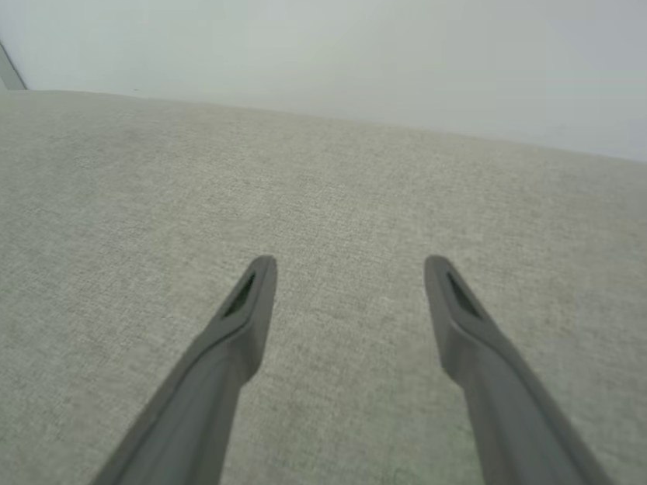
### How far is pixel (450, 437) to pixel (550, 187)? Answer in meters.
0.169 m.

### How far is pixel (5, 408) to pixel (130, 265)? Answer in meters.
0.072 m.

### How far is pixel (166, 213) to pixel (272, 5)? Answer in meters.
0.353 m.

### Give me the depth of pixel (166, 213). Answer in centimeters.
21.6 cm.

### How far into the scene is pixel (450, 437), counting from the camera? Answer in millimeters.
115 mm.

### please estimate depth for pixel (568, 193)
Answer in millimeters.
212 mm.

